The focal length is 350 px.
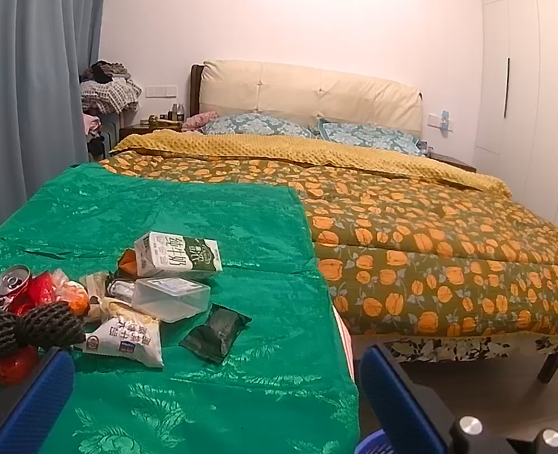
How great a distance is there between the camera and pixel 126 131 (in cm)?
233.7

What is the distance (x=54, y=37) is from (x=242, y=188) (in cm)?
162.8

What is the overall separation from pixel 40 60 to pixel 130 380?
193.5 cm

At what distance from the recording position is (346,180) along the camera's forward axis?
3.709 feet

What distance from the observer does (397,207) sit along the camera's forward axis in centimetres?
94.2

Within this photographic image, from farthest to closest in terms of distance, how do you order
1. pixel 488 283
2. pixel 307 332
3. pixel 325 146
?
1. pixel 325 146
2. pixel 488 283
3. pixel 307 332

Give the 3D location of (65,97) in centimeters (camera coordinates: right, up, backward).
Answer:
(-121.4, 80.4, -164.9)

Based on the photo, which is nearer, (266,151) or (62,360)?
(62,360)

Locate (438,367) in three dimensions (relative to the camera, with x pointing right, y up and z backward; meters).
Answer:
(0.541, -0.434, -0.976)

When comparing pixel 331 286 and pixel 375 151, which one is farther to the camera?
pixel 375 151

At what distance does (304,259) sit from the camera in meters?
0.590

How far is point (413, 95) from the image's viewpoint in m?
2.366

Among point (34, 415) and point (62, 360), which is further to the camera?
point (62, 360)

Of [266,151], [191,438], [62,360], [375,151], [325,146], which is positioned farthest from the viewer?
[375,151]

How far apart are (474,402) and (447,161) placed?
2.013m

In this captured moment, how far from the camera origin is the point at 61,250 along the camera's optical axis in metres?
0.501

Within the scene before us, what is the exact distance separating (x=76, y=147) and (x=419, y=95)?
2449mm

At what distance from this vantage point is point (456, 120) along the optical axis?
2.554 m

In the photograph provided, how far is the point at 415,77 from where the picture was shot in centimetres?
242.7

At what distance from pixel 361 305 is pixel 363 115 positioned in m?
2.026

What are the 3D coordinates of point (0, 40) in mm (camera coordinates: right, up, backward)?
(-1317, 1005, -1118)

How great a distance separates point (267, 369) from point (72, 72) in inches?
83.97

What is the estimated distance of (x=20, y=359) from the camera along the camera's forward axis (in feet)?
0.784
